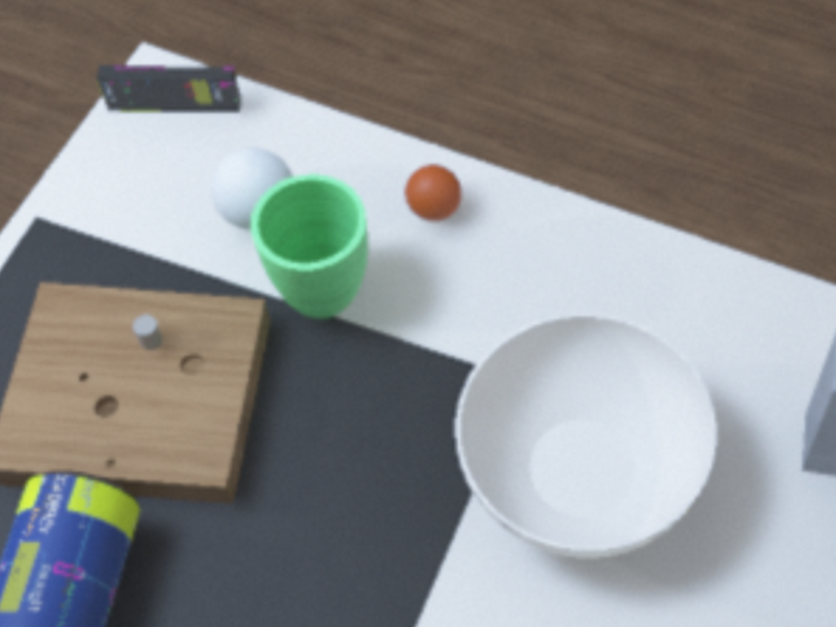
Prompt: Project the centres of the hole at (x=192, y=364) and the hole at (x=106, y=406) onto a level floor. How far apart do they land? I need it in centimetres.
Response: 5.7

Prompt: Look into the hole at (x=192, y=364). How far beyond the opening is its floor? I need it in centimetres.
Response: 0.6

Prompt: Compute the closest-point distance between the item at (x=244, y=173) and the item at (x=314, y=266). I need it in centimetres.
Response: 1.9

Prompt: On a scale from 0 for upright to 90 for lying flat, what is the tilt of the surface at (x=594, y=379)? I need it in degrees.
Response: 48

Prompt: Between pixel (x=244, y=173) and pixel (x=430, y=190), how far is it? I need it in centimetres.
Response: 12.4

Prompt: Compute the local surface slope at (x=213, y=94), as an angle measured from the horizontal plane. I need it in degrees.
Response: 88

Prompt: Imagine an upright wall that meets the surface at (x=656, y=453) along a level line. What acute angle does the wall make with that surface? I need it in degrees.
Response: 54

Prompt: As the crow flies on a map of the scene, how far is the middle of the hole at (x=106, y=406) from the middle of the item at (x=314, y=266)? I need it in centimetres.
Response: 15.9

